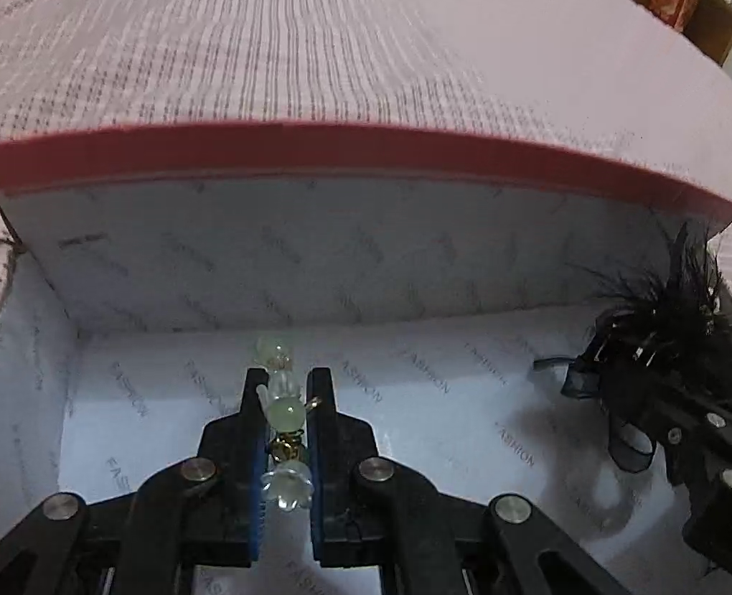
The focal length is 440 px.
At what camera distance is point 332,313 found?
16.5cm

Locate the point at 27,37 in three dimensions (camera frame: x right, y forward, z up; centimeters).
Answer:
(-26.7, 23.4, 21.6)

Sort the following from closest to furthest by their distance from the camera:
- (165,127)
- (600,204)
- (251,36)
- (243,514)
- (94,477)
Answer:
1. (243,514)
2. (165,127)
3. (94,477)
4. (600,204)
5. (251,36)

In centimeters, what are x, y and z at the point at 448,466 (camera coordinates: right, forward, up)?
(3.1, 14.7, -6.0)

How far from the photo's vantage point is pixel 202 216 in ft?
0.381

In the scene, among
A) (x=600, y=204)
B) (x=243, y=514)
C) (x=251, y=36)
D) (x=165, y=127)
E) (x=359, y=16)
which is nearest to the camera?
(x=243, y=514)

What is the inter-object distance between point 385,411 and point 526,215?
84 millimetres

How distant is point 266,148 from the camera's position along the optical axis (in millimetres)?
104

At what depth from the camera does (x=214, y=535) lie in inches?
2.40

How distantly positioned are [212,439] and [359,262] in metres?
0.080

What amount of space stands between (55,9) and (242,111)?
274mm

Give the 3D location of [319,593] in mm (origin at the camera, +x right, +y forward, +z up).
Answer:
(-10, 113, -91)

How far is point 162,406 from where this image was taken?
0.439 ft

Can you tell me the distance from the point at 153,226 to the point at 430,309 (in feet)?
0.359

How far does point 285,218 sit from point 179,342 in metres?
0.063

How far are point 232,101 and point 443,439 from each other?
20.0 cm

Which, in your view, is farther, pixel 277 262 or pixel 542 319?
pixel 542 319

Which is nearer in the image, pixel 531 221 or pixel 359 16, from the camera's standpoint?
pixel 531 221

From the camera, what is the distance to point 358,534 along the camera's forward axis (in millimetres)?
66

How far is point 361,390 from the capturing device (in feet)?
0.511

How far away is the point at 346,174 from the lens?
0.117 meters

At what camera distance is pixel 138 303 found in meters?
0.137
